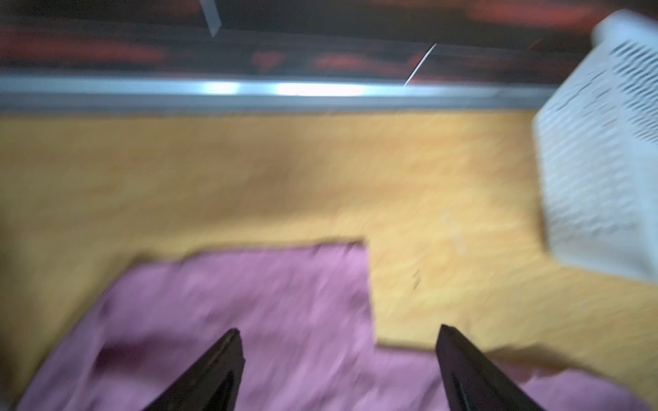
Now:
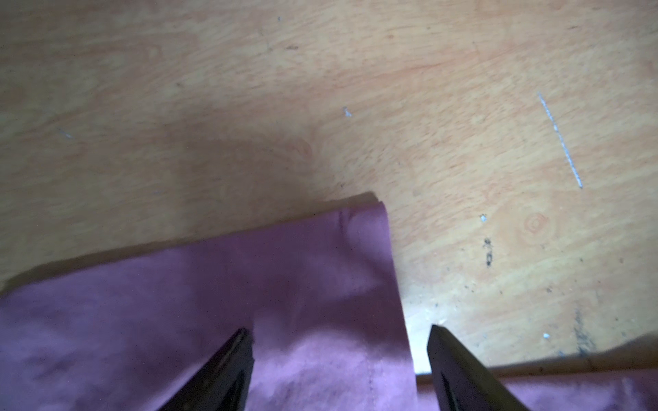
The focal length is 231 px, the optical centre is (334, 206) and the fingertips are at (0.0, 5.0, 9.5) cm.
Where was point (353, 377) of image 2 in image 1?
[343, 330]
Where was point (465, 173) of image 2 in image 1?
[405, 237]
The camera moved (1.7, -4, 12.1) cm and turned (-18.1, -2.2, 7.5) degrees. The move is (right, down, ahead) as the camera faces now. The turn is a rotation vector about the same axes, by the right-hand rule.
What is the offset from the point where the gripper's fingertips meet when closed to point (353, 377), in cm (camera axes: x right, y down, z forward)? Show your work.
Match in image 1: (343, 330)
Lens distortion: small
Without the rotation = (343, 330) rotated by (18.1, 2.2, -7.5) degrees = (361, 245)
Parallax in y = 245 - 377 = -132 px
Pixels from centre = 245 - 206 = 39 px
Depth = (focal length * move down - pixels from centre * move ahead) / parallax = (231 * (-4) - 39 * 12.1) / (-132) = (-924 - 471.9) / (-132) = -1395.9 / (-132) = 10.6 cm
Right of the camera: about 0.9 cm
Down from the camera: about 7.4 cm
Offset = (right, down, depth) - fingertips = (0.9, 7.4, 10.6) - (0.0, 5.0, 9.5) = (0.9, 2.4, 1.1) cm
Between the fingers? no
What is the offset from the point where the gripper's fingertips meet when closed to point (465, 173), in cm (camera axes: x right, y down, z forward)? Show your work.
Match in image 1: (405, 237)
Lens distortion: small
Without the rotation = (405, 237) rotated by (18.1, 2.2, -7.5) degrees = (415, 153)
Parallax in x = 415 - 465 = -50 px
Pixels from centre = 415 - 334 = 81 px
Depth = (focal length * move right - pixels from centre * move ahead) / parallax = (231 * 1.7 - 81 * 12.1) / (-50) = (392.7 - 980.1) / (-50) = -587.4 / (-50) = 11.7 cm
Right of the camera = (x - centre x) * depth / focal length = (465 - 334) * 11.7 / 231 = 6.6 cm
Down from the camera = (y - centre y) * depth / focal length = (173 - 206) * 11.7 / 231 = -1.7 cm
Offset = (right, down, depth) - fingertips = (6.6, -1.7, 11.7) - (0.0, 5.0, 9.5) = (6.6, -6.7, 2.2) cm
Between the fingers? no
